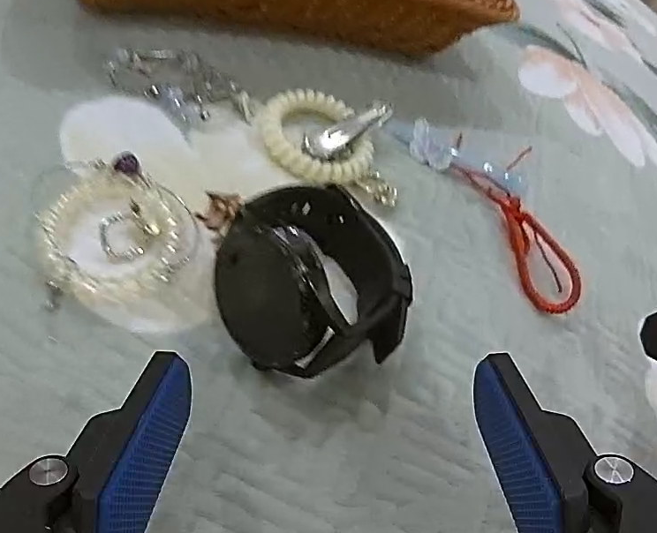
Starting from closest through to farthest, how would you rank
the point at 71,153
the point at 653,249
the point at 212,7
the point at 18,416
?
1. the point at 18,416
2. the point at 71,153
3. the point at 212,7
4. the point at 653,249

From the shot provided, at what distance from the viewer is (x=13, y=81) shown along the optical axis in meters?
0.199

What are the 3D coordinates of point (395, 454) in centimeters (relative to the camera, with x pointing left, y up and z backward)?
(-2.1, -6.2, -17.1)

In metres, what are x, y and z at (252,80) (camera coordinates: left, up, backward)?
(0.038, 0.092, -0.258)

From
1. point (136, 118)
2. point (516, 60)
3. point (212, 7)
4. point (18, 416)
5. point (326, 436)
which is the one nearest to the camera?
point (18, 416)

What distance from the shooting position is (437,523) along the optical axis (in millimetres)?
161

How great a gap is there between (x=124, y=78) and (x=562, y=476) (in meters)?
0.230

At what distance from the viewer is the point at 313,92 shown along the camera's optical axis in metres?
0.270

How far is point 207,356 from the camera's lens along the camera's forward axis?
0.167 metres

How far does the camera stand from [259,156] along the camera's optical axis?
0.230 m

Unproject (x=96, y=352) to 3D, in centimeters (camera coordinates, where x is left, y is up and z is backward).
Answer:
(7.0, -2.7, -15.3)

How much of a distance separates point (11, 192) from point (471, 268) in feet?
0.627

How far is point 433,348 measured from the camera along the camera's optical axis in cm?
20.3

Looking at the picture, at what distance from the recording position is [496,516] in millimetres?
169

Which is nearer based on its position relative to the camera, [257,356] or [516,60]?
[257,356]

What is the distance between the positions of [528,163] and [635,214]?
0.098 m

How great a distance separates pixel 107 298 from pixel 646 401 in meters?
0.244

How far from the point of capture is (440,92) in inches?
12.81

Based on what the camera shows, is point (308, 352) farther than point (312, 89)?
No

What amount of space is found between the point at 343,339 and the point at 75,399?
3.16 inches

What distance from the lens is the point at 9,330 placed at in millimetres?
144

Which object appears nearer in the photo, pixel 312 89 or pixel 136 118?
pixel 136 118

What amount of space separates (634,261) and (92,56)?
1.062ft
